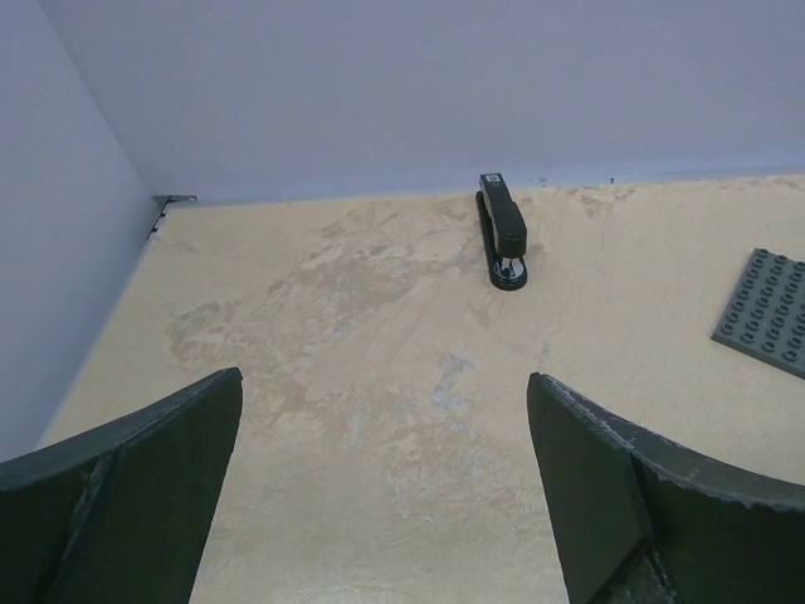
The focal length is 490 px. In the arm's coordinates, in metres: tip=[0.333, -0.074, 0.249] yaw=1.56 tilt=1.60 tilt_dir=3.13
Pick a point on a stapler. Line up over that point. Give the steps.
Stapler: at (505, 232)
Where the gripper would land: (433, 586)
Error right in the image ≈ 0.081 m
Error up in the image ≈ 0.270 m
Image right, in the arm's axes = (cos(yaw), sin(yaw)) = (cos(1.56), sin(1.56)) = (0.011, 1.000)
Image up, in the arm's axes = (-sin(yaw), cos(yaw)) = (-1.000, 0.011)
Move = error right × image right + error up × image up = 0.081 × (0.011, 1.000) + 0.270 × (-1.000, 0.011) = (-0.269, 0.084) m
Target = tip + move = (0.333, -0.074) + (-0.269, 0.084) = (0.064, 0.010) m
Length of the move = √((-0.269)² + 0.084²) = 0.282 m
Lined up already (within 0.02 m)? 0.282 ≥ 0.02, so no
